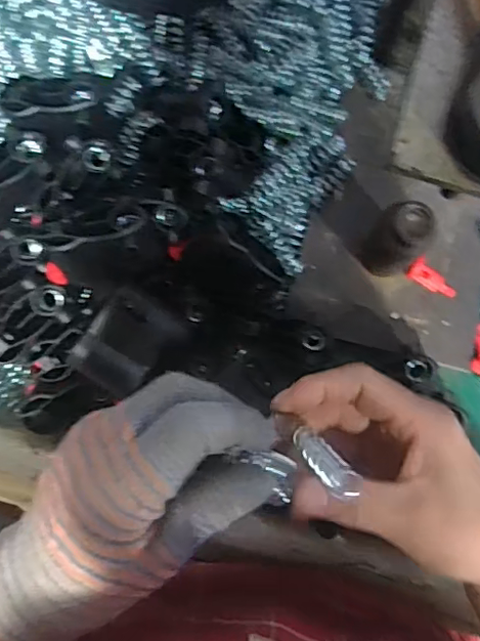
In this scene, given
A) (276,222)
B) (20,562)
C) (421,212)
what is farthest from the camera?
(276,222)

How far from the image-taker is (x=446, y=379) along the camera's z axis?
428mm

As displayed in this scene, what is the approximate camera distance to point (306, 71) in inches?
17.09

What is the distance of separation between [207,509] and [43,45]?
0.357 m

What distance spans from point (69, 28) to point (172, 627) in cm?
40.3

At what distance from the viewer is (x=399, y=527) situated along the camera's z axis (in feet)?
0.845

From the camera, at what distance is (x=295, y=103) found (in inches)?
17.24

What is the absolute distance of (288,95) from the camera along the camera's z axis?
438 mm

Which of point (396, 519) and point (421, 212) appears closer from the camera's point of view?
point (396, 519)

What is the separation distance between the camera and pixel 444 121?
23.9 centimetres

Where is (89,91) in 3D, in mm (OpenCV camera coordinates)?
(-95, -145, 376)

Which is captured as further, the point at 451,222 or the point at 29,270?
the point at 451,222

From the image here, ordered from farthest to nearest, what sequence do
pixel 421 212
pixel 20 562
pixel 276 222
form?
pixel 276 222
pixel 421 212
pixel 20 562

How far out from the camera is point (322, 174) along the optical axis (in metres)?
0.441

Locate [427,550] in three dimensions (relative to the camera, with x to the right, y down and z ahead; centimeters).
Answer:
(8.5, 10.5, 25.9)

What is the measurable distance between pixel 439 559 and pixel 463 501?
0.028 metres

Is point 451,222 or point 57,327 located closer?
point 57,327

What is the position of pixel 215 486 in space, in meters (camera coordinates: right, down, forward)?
(-0.010, 0.068, 0.236)

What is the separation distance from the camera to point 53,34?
0.432 m

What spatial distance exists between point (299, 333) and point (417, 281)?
103 millimetres

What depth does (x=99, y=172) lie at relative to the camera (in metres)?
0.374

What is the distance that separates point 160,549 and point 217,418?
2.32 inches

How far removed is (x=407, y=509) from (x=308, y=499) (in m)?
0.046
